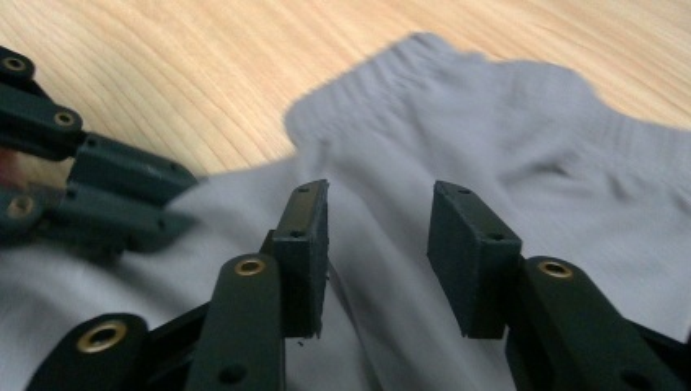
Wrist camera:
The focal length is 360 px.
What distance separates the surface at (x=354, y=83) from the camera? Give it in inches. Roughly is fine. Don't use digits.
eight inches
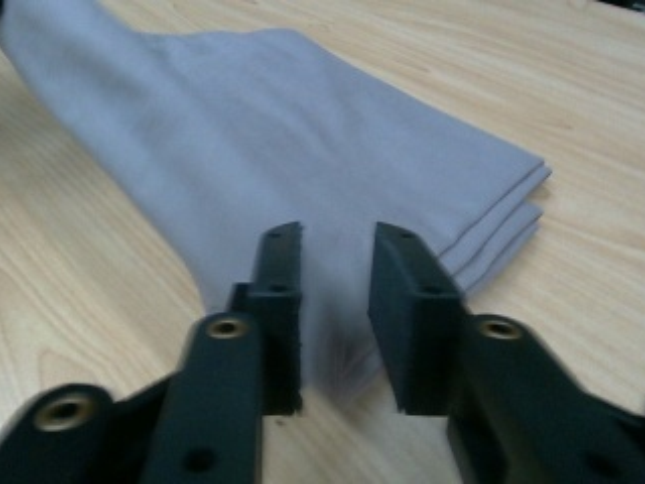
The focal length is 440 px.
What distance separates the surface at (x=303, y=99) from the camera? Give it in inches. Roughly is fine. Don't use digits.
ten inches
